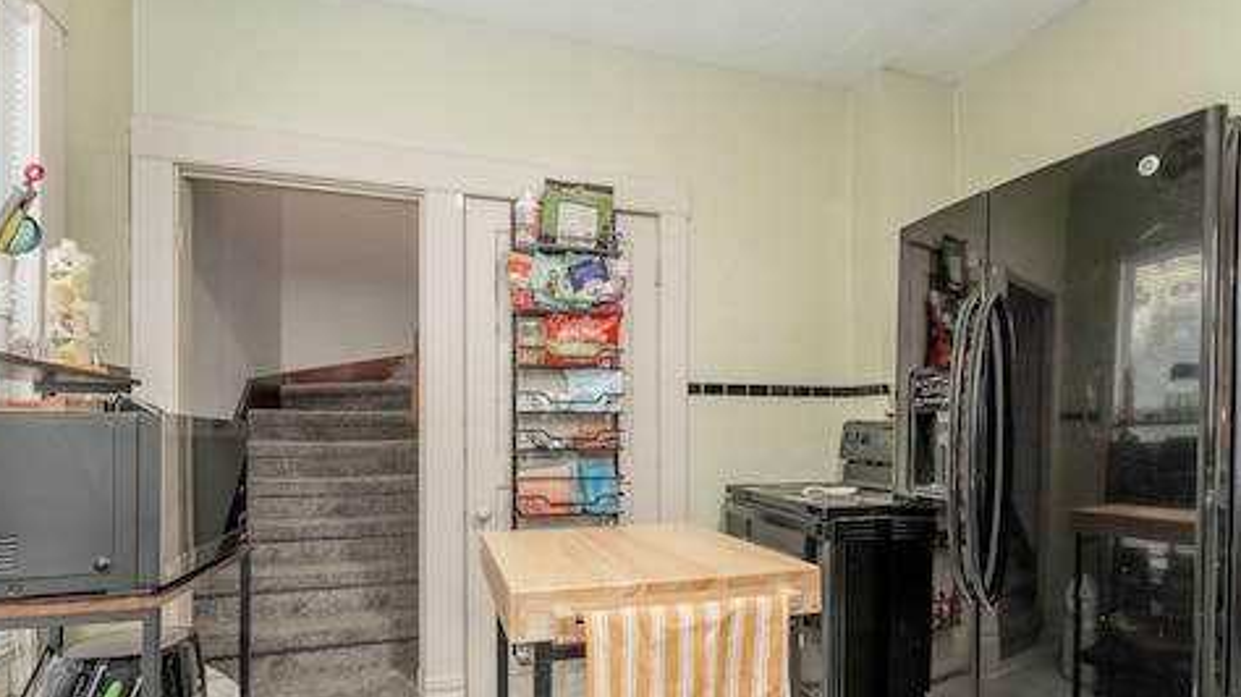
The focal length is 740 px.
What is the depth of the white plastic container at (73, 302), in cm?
138.0
